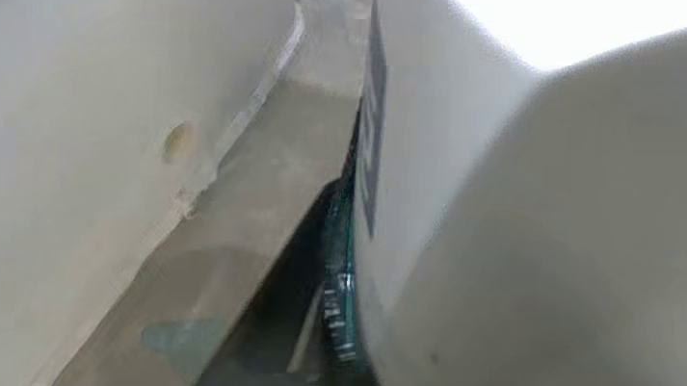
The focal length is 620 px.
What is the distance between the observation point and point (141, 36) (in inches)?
8.09

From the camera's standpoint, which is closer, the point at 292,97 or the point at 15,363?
the point at 15,363

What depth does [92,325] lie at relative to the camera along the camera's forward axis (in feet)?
0.78

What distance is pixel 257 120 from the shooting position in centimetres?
29.7

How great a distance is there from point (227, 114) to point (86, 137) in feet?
0.28

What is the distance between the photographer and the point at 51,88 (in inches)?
7.08

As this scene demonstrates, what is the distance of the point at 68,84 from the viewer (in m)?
0.18

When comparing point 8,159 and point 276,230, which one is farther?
point 276,230

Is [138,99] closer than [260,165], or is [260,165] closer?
[138,99]

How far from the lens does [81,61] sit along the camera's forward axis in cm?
18.6

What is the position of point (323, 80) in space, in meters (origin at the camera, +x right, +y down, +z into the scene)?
(-0.009, -0.055, 0.316)

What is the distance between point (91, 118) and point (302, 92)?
4.99 inches

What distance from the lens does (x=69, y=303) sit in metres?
0.22

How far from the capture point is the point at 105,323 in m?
0.24

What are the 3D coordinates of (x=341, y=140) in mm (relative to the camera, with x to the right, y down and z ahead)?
(0, -24, 297)

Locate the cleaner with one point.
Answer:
(650, 265)

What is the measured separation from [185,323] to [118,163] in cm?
6.4

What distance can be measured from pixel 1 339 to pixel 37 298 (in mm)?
15
